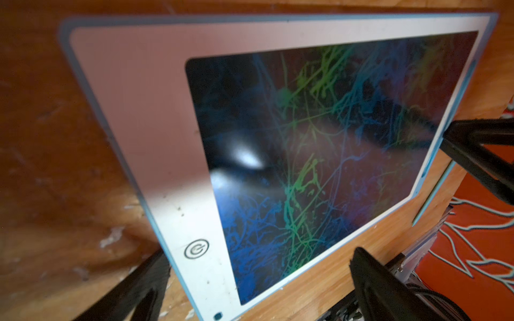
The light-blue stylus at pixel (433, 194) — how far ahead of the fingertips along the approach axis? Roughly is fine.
around 17cm

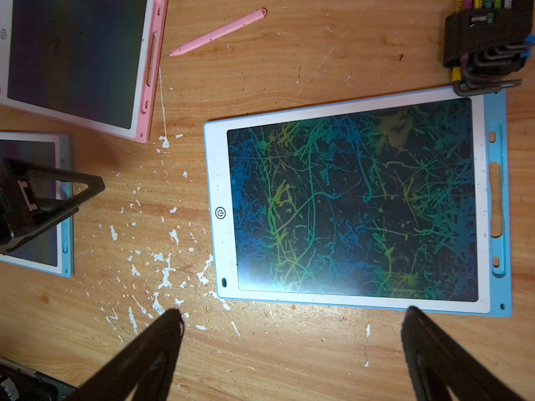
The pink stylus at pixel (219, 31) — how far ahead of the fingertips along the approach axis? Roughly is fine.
around 24cm

